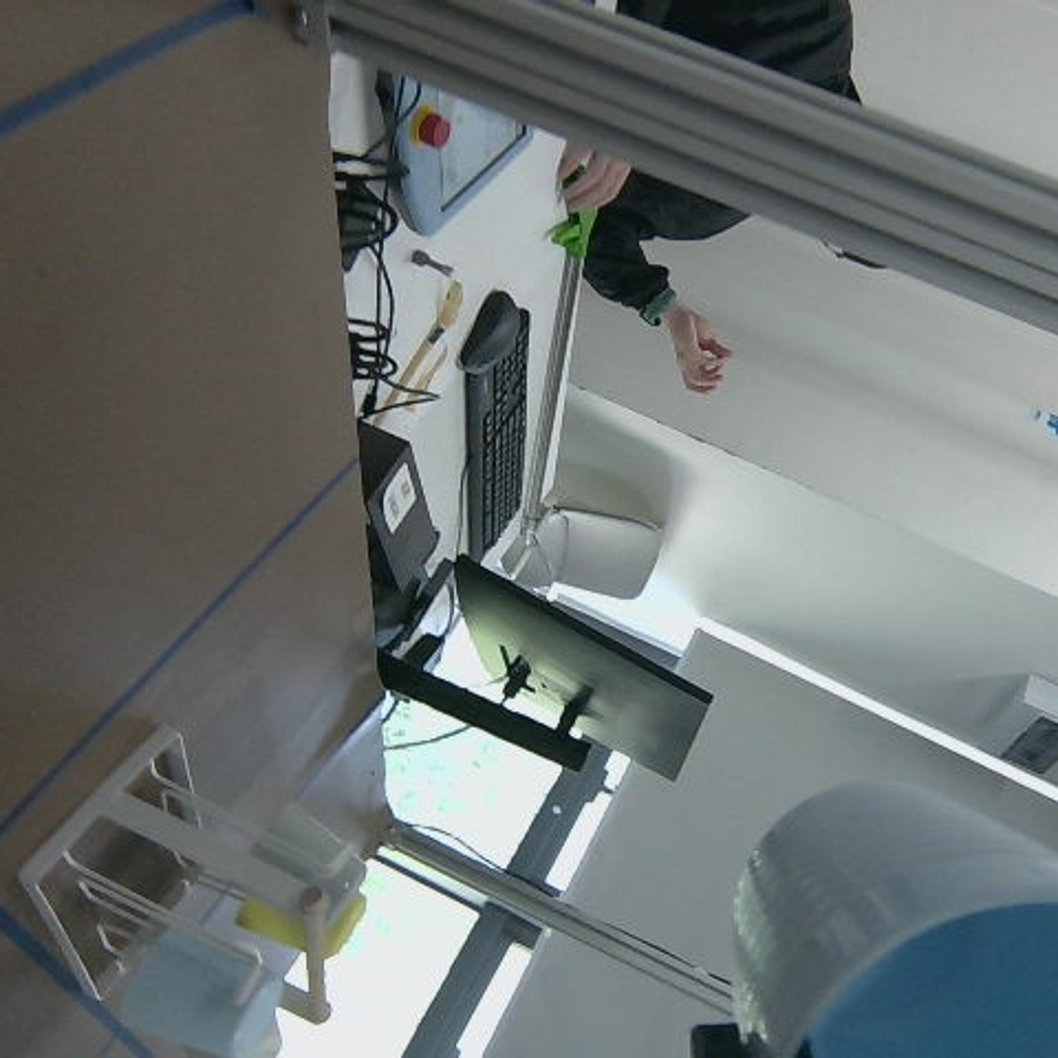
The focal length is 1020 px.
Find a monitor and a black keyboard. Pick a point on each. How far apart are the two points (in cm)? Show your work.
Monitor: pixel (627, 704), depth ≈ 120.6 cm
Black keyboard: pixel (494, 391), depth ≈ 133.9 cm
Gap in the image plane ≈ 42.7 cm
Depth gap = 133.9 − 120.6 = 13.3 cm
Straight-line distance = √(gap in the image plane² + depth gap²) = √(42.7² + 13.3²) = 44.7 cm
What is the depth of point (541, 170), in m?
1.21
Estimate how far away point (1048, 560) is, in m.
2.42
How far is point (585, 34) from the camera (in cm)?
48.3
